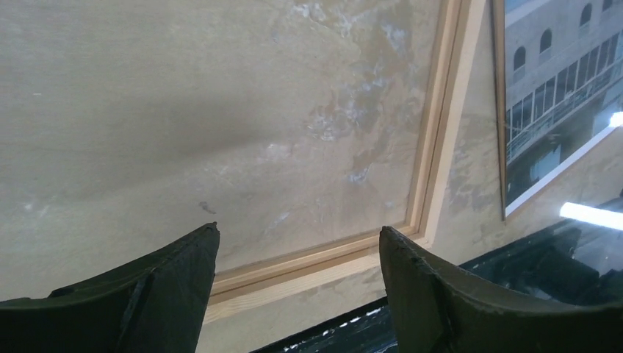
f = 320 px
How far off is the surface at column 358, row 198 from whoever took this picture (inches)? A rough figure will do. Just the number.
10
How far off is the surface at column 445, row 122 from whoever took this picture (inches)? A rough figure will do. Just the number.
9
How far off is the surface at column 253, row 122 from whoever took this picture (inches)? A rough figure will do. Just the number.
7
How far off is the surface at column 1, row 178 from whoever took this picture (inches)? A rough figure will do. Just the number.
6
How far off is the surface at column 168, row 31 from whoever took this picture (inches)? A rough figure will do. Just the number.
6
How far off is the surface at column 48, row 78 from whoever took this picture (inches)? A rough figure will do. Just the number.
5
